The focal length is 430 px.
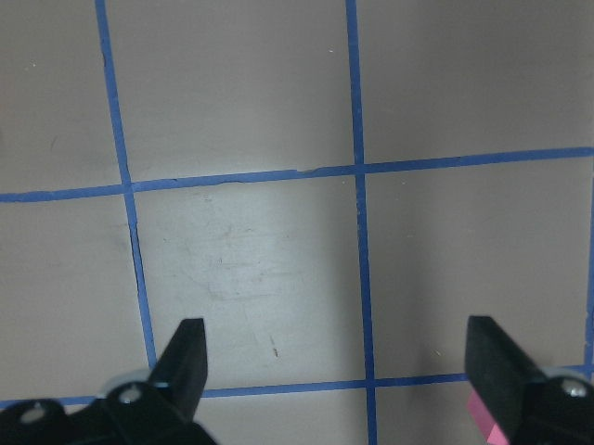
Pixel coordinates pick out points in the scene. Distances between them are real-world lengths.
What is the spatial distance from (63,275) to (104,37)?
0.248 meters

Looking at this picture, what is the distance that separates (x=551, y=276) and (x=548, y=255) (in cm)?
2.4

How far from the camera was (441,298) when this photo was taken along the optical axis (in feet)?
1.508

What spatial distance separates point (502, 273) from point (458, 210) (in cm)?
8.3

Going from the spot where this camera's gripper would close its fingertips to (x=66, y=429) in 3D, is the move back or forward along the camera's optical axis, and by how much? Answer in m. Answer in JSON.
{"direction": "back", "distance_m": 0.065}

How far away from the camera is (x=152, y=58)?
0.419 meters

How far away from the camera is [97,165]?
0.439 meters

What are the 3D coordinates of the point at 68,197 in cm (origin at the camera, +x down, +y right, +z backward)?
(-2.4, -24.3, -44.6)

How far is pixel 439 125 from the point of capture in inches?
16.81

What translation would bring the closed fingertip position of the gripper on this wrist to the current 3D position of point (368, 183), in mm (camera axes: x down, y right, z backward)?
(-77, 52, -279)

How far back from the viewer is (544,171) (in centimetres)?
43.4

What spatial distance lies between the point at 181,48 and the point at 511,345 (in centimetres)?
39.9

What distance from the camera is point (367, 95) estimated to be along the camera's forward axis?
0.423 metres

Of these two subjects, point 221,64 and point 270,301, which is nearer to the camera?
point 221,64

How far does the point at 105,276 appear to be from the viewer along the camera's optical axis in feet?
1.513

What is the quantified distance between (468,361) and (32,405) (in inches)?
4.83

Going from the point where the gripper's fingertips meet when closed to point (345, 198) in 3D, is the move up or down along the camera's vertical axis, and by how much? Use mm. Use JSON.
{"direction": "up", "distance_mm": 61}

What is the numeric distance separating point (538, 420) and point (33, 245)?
1.635ft

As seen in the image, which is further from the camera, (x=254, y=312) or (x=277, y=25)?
(x=254, y=312)

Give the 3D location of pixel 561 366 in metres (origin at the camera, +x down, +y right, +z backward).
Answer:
(0.159, 0.281, -0.472)

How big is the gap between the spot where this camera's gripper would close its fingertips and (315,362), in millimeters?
338

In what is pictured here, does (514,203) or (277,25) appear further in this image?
(514,203)

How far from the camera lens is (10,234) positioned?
1.489 ft

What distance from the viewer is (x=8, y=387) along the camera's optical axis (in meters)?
0.487

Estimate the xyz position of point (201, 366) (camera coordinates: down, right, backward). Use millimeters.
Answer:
(46, -33, -137)
